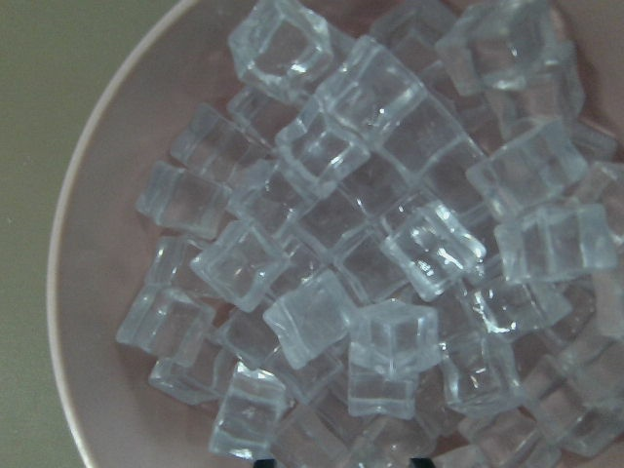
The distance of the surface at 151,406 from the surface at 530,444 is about 13 cm.
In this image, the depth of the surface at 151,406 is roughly 15 cm.
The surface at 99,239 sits 15 cm from the camera.
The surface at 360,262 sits 16 cm from the camera.
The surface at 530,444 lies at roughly 16 cm from the camera.
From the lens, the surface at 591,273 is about 15 cm away.
